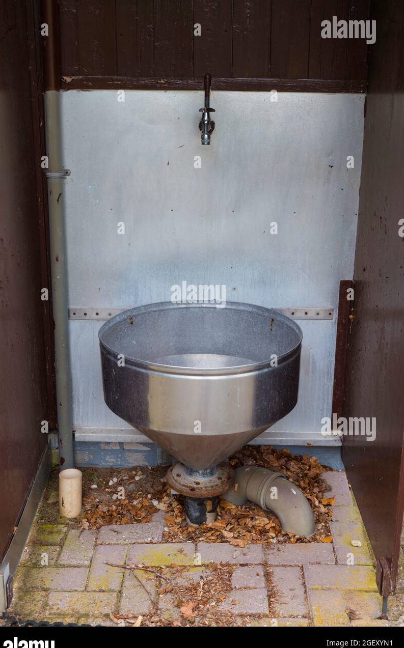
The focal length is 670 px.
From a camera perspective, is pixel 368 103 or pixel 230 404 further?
pixel 368 103

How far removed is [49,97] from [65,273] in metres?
0.95

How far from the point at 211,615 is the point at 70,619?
63cm

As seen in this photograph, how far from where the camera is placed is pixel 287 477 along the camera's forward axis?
396 centimetres

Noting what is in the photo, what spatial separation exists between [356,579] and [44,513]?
5.55 feet

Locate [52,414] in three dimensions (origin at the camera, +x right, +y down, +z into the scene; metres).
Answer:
(-0.90, 0.55, 4.06)

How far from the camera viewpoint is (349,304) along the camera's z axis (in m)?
3.89

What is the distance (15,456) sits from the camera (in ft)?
10.6

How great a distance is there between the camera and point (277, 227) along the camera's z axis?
3750 millimetres

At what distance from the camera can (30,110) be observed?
349 cm

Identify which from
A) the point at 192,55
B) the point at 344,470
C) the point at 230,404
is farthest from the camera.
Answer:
the point at 344,470

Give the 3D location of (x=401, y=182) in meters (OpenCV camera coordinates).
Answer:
(0.88, -0.62, 2.96)

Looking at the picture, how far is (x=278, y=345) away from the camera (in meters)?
3.69

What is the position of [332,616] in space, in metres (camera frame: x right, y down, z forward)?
(0.58, 1.31, 3.01)

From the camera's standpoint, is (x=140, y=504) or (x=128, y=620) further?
(x=140, y=504)

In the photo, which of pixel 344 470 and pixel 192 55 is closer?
pixel 192 55

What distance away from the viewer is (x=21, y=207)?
334cm

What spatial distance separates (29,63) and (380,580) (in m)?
3.06

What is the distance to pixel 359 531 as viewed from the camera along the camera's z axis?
141 inches

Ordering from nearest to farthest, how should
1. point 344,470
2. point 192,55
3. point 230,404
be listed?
point 230,404 < point 192,55 < point 344,470

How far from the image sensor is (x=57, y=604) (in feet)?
10.0

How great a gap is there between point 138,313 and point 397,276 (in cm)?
142

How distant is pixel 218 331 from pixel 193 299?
0.77 feet
